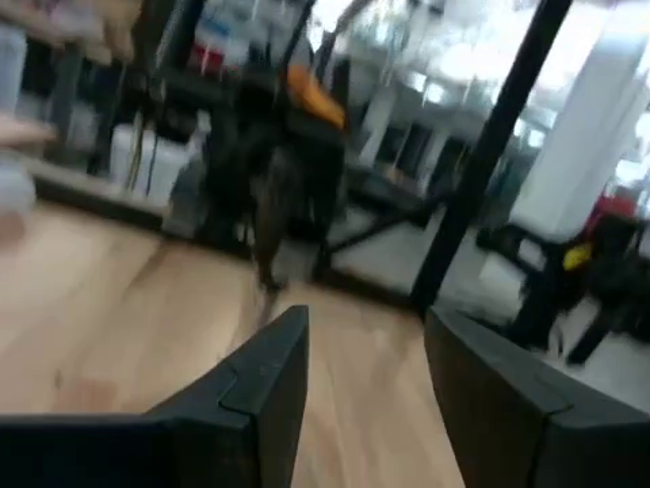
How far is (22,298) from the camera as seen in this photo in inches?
16.34

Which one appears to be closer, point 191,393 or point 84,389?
point 191,393

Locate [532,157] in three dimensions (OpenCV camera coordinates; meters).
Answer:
(1.968, -0.813, 4.122)

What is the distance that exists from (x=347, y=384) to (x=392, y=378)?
0.07 m

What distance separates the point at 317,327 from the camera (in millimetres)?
577

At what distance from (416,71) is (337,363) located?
4.52m

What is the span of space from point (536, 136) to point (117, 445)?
4625mm

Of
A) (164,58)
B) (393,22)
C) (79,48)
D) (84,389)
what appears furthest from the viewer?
(393,22)

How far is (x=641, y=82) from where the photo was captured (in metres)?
3.69

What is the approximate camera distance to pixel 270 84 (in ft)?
1.71

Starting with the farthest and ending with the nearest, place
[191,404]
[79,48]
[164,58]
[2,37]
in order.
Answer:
[79,48]
[2,37]
[164,58]
[191,404]

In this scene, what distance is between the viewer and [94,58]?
236.1 cm

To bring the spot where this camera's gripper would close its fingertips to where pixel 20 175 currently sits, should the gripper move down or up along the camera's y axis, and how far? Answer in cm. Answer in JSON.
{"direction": "up", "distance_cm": 10.7}

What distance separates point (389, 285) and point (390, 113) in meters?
4.11

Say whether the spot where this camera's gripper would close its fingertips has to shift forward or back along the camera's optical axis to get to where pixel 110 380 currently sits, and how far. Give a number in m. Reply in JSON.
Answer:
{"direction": "forward", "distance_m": 0.245}

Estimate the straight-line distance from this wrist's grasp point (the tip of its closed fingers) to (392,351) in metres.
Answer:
0.50

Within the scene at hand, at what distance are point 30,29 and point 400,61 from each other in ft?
11.16

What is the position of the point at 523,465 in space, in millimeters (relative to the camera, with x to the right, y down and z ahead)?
(29, 32, 63)

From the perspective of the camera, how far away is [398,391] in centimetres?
49.5

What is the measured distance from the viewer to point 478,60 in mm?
4364

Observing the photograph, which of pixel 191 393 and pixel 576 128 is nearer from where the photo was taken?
pixel 191 393

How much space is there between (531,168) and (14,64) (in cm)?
400.7

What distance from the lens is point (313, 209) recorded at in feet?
1.73

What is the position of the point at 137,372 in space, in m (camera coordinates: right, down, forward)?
(-0.160, 0.110, 0.374)

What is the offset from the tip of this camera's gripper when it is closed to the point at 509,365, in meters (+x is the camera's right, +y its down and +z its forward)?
(0.020, 0.000, -0.036)

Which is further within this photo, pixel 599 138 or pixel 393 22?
pixel 393 22

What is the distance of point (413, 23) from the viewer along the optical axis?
14.573ft
